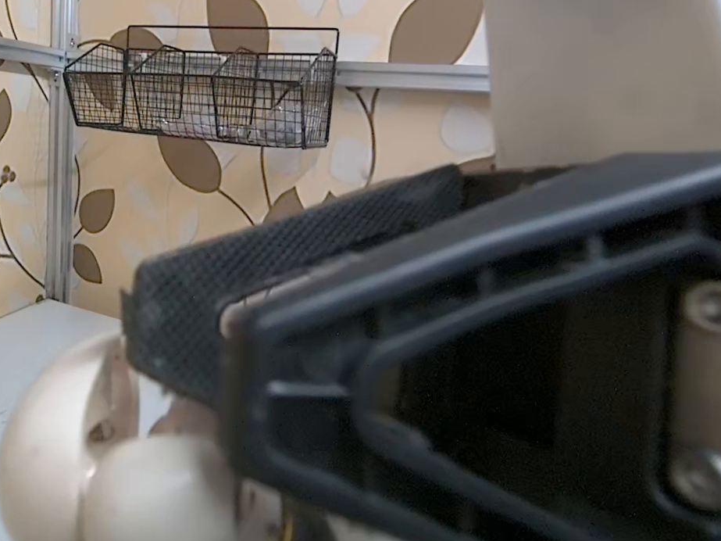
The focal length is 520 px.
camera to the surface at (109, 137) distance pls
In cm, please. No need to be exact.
The depth is 84cm.

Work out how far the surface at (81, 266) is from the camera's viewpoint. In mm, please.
About 907mm from the camera.

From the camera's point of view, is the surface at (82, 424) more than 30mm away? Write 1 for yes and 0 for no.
1

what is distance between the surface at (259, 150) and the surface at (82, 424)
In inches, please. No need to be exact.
Approximately 31in.

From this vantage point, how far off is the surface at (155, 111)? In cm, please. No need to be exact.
Looks like 74cm.

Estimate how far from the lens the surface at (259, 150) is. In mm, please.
It's roughly 801mm from the lens.

